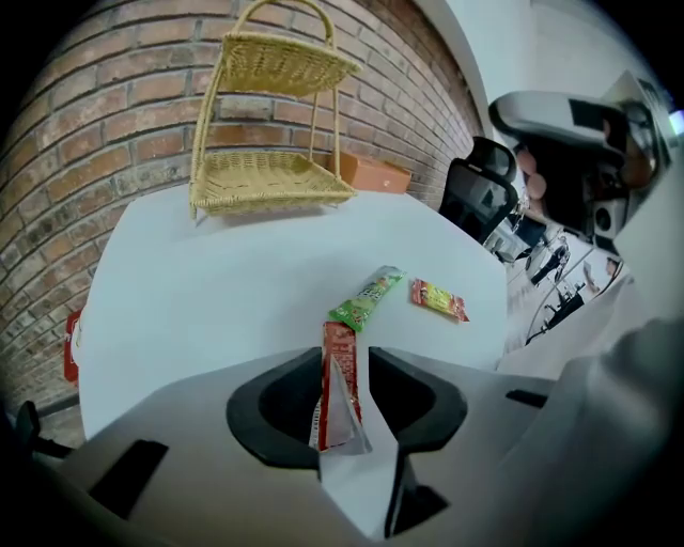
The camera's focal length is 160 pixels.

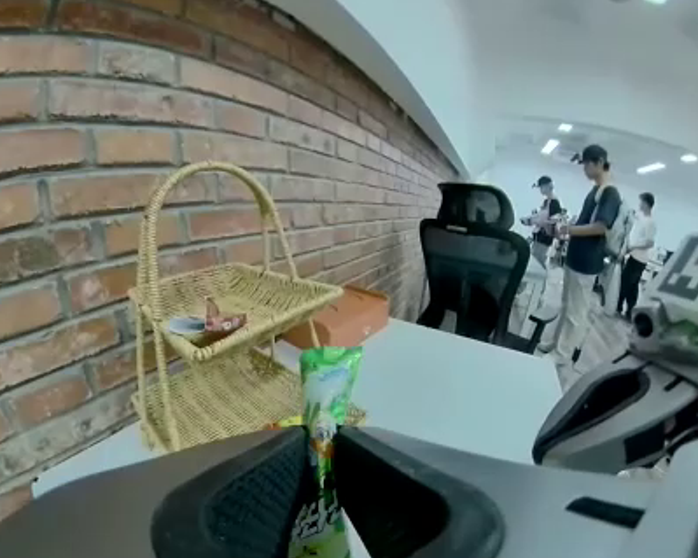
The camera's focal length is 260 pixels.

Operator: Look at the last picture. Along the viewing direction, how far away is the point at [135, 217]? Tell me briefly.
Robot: Estimated at 27.8 centimeters.
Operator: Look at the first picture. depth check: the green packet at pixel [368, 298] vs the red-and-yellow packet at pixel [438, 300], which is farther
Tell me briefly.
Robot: The red-and-yellow packet, by depth.
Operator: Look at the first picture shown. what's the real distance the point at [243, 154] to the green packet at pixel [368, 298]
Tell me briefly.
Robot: Straight line: 39.5 centimeters.
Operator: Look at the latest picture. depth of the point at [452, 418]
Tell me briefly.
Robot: 38.1 centimeters, roughly.
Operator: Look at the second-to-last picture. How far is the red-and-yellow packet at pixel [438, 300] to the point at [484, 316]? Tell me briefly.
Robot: Roughly 9.9 centimeters in a straight line.
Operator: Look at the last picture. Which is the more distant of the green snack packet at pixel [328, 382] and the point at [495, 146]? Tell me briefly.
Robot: the point at [495, 146]
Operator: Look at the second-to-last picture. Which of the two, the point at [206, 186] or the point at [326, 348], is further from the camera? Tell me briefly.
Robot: That would be the point at [206, 186].
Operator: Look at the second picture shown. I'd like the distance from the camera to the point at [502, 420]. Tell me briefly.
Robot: Approximately 37.4 centimeters.
